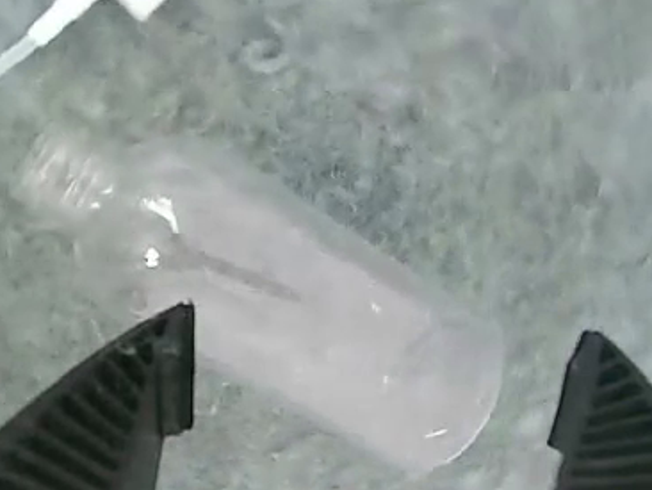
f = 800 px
closer to camera: the spot at pixel (x=154, y=189) or the spot at pixel (x=428, y=485)? It's the spot at pixel (x=154, y=189).
Measure the spot at pixel (x=633, y=211) to the spot at pixel (x=492, y=15), straight line. No need to be exact. approx 3 inches
depth from camera for the spot at pixel (x=492, y=15)
No need to be exact. Close to 8 inches.
What depth does the camera see the spot at pixel (x=277, y=82) at? No need to be exact. It's about 7 inches away.
is the camera less than 2 inches away from the spot at pixel (x=77, y=460)
Answer yes or no. no
The spot at pixel (x=77, y=460) is how far from the spot at pixel (x=524, y=380)? No need to be exact. Roughly 6 inches in a straight line.
distance camera the spot at pixel (x=633, y=211)
No need to be exact. Approximately 9 inches.
i need the depth for the spot at pixel (x=524, y=380)
No need to be exact. Roughly 9 inches.
